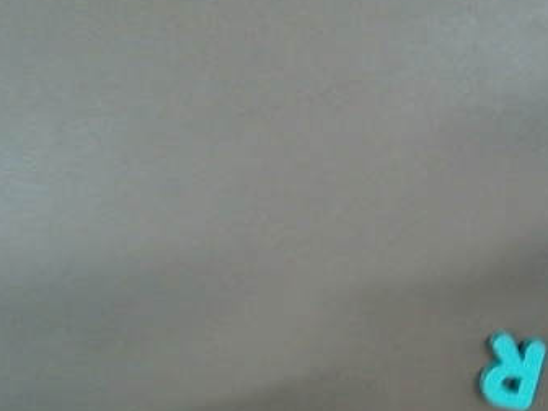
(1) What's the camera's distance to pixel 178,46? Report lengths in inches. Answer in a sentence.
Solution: The z-distance from the camera to pixel 178,46 is 11.3 inches.
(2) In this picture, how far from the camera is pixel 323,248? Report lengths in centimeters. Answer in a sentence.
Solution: Pixel 323,248 is at a depth of 29.2 centimeters.
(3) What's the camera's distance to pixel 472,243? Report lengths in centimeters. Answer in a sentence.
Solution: Pixel 472,243 is at a depth of 28.7 centimeters.
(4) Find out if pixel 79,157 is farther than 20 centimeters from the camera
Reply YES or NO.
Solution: YES.
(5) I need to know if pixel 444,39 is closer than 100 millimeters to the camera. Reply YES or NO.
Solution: NO.
